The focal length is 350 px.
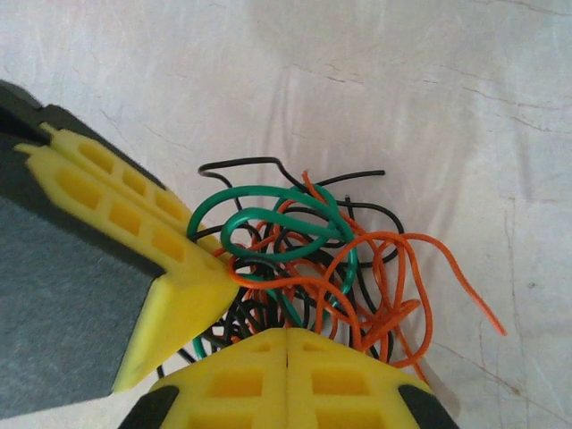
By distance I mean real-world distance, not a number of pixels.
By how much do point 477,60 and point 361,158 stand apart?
0.051 meters

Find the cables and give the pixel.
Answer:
(331, 259)

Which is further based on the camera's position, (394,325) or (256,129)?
(256,129)

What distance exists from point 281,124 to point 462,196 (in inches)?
3.11

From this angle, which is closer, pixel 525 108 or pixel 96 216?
pixel 96 216

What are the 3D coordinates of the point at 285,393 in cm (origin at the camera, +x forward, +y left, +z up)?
(6.1, -0.1, -3.1)

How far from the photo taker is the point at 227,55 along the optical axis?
0.579 feet

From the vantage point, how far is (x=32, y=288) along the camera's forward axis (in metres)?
0.062

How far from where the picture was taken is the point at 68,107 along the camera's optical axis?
23.9cm

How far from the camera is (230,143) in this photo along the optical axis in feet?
0.550

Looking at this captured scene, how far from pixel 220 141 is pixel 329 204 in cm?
7.4

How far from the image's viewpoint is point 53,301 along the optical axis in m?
0.065

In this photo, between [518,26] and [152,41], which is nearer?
[518,26]

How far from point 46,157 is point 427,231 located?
0.369 feet

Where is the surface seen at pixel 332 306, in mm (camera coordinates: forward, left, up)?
(118, -17, -30)

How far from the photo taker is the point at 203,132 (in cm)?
17.7

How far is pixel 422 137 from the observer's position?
0.126 metres

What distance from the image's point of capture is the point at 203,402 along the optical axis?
60 mm
